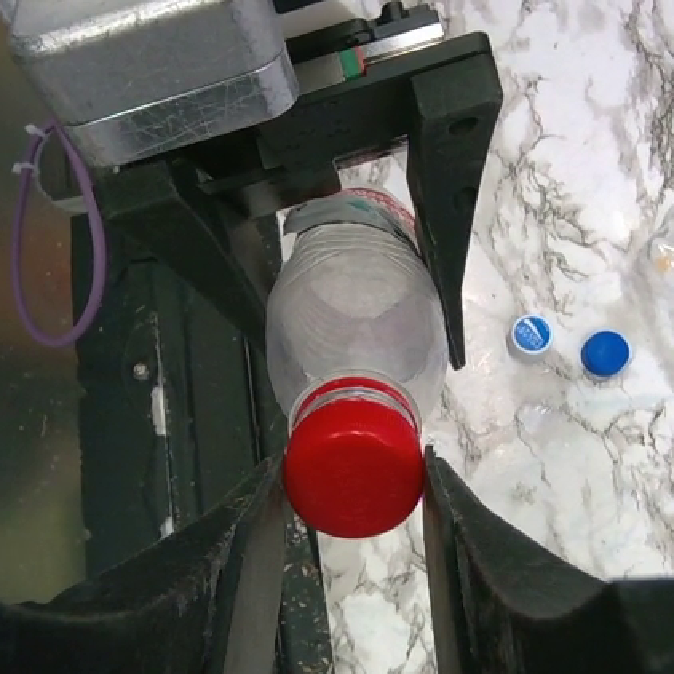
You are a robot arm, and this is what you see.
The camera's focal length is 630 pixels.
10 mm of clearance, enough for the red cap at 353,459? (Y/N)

N.

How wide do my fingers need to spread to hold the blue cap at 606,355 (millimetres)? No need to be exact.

About 32 mm.

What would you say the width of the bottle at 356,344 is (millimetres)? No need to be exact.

About 56 mm.

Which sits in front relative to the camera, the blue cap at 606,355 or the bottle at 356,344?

The bottle.

